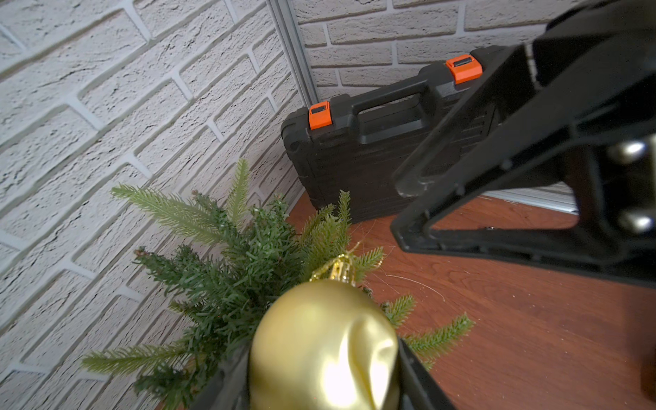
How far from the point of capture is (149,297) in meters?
0.440

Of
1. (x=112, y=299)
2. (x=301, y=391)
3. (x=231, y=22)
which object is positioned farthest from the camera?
(x=231, y=22)

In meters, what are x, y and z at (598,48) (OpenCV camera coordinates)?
(0.081, -0.044, 0.075)

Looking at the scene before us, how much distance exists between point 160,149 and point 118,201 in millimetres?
101

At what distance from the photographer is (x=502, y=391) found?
356 mm

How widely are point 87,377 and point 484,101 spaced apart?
0.641 metres

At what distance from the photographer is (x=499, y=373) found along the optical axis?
368 millimetres

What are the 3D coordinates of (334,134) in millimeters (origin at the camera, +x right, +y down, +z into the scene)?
(10, -112, 411)

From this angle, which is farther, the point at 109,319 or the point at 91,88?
the point at 109,319

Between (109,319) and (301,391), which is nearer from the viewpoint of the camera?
(301,391)

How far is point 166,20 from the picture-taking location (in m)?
0.367

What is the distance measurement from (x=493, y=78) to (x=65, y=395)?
0.664 m

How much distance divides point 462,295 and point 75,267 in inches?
25.24

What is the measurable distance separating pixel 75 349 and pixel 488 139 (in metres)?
0.588

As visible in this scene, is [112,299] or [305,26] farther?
[305,26]

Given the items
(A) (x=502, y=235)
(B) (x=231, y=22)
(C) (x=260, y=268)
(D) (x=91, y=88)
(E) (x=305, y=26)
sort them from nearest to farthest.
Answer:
(A) (x=502, y=235), (C) (x=260, y=268), (D) (x=91, y=88), (B) (x=231, y=22), (E) (x=305, y=26)

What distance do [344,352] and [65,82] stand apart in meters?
0.443

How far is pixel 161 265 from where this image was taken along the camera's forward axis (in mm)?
149

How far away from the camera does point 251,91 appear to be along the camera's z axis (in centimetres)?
52.5

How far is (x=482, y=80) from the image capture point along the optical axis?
122 mm

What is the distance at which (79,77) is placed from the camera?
30.4 cm

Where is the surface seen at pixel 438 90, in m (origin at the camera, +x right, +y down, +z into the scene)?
(0.167, -0.162, 0.368)

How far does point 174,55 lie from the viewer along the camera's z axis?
38.8cm
